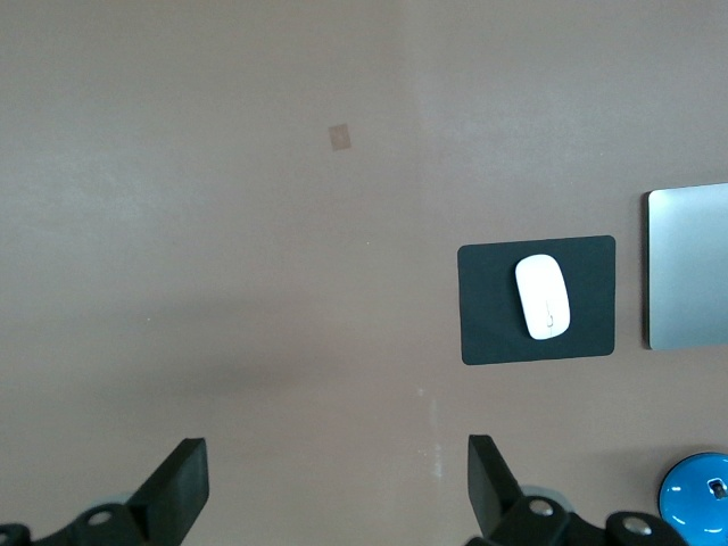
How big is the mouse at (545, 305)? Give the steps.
True span ≈ 10.7 cm
Opposite edges: (534, 255), (553, 336)
Span in pixels = √((553 - 534)² + (336 - 255)²) = 83 px
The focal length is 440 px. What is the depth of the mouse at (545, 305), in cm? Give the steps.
Distance from the camera = focal length × true span / span in pixels = 440 × 10.7 / 83 = 56.7 cm
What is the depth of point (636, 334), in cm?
59.0
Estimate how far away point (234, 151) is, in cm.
55.2
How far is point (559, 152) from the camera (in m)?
0.553
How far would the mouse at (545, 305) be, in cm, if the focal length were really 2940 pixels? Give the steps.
Distance from the camera = focal length × true span / span in pixels = 2940 × 10.7 / 83 = 379.0 cm
